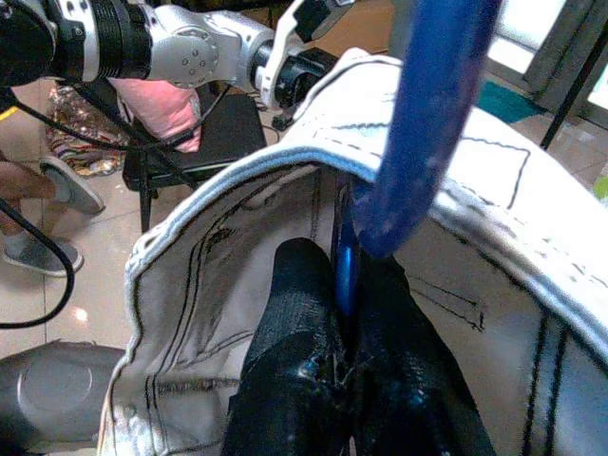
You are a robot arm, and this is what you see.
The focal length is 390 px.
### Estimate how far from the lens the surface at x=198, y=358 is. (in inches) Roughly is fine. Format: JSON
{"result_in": 5}

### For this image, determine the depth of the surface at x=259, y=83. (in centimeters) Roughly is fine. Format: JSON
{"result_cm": 35}

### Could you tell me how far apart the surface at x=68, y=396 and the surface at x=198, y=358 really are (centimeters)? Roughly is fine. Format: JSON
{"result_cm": 23}

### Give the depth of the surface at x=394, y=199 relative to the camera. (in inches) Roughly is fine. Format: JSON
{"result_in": 3}

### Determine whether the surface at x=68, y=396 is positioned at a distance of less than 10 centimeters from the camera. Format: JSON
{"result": false}

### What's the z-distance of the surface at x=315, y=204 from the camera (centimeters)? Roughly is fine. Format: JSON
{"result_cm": 11}

